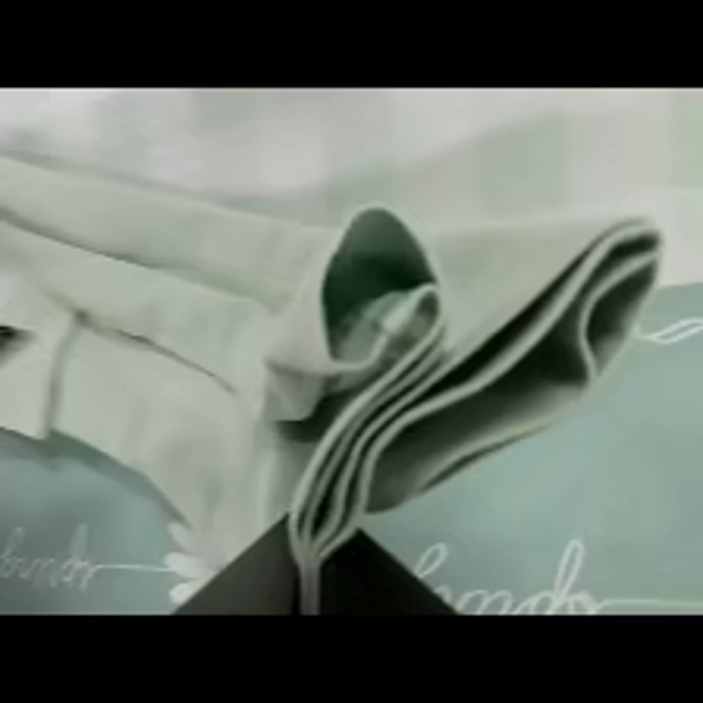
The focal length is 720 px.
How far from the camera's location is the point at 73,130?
440mm

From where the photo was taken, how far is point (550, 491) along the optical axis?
318 millimetres

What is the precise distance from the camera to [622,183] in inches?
11.59

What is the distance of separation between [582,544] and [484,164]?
0.564ft

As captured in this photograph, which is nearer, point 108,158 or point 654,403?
point 654,403

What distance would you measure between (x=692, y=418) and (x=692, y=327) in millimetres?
36

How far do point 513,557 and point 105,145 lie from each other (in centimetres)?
32.4

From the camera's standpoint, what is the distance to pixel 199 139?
1.292 ft

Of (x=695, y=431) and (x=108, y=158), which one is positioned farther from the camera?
(x=108, y=158)

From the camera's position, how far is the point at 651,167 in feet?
0.945

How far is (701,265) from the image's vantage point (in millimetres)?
282

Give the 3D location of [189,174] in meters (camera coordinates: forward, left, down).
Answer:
(0.400, 0.064, -0.120)

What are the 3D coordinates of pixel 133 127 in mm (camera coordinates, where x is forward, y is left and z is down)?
(416, 99, -152)

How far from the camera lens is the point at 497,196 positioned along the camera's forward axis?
0.320 meters

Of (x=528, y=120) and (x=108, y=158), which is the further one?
(x=108, y=158)

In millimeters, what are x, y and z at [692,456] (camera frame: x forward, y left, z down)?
(287, -154, 26)

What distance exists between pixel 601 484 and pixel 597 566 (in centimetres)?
3.4

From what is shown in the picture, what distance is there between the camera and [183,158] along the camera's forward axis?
1.315ft

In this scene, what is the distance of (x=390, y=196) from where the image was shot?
1.127ft

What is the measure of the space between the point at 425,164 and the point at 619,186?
8.5 cm
